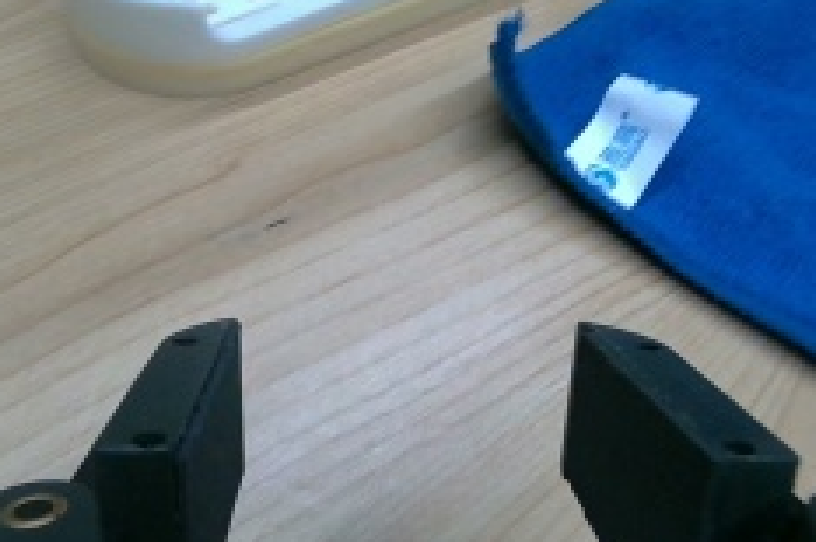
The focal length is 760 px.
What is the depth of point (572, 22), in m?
0.219
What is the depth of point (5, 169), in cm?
17.5
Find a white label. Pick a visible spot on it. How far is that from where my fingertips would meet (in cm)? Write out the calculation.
Where the fingertips would meet: pixel (398, 390), depth ≈ 11.4 cm
White label: pixel (635, 138), depth ≈ 18.1 cm
Forward = object depth - fingertip depth = 18.1 - 11.4 = 6.7 cm
Right of the fingertips ≈ 6.3 cm
Down from the fingertips ≈ -5.6 cm
Total distance = sqrt(forward^2 + right^2 + down^2) = sqrt(6.7^2 + 6.3^2 + (-5.6)^2) = 10.8 cm
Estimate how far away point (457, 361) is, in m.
0.153
